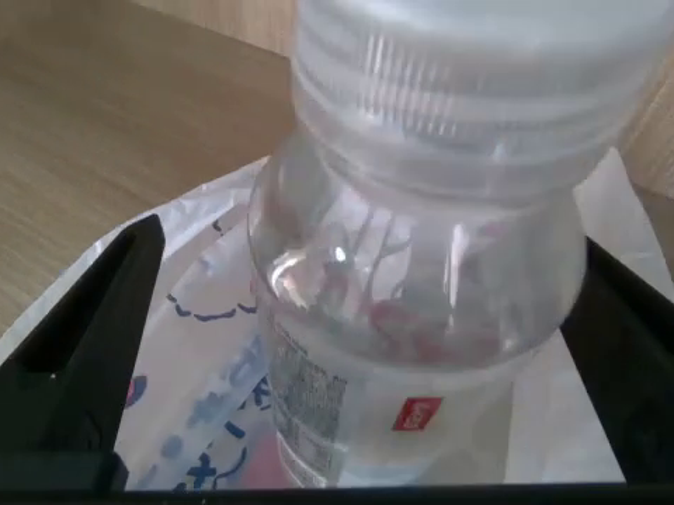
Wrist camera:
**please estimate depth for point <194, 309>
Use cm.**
17.4 cm

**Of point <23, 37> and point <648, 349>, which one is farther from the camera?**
Point <23, 37>

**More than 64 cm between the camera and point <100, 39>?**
No

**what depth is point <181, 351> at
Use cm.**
17.0 cm

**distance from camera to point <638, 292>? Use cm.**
9.1 cm

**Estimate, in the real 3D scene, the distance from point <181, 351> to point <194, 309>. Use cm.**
1.6 cm

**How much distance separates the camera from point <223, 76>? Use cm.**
35.9 cm

